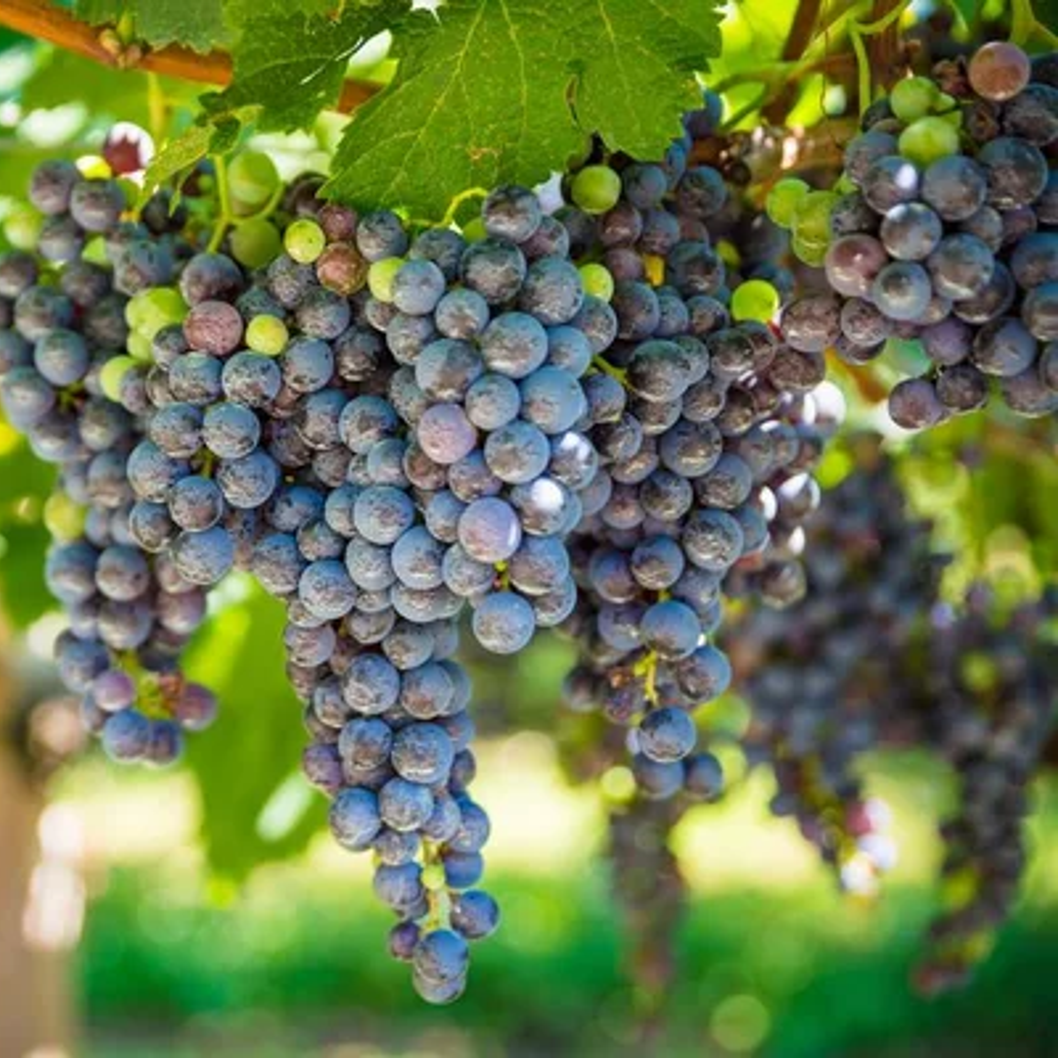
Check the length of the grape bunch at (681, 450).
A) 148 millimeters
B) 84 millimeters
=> A
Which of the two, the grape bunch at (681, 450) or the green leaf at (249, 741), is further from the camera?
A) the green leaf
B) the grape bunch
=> A
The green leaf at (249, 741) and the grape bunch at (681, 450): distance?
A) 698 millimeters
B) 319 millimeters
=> B
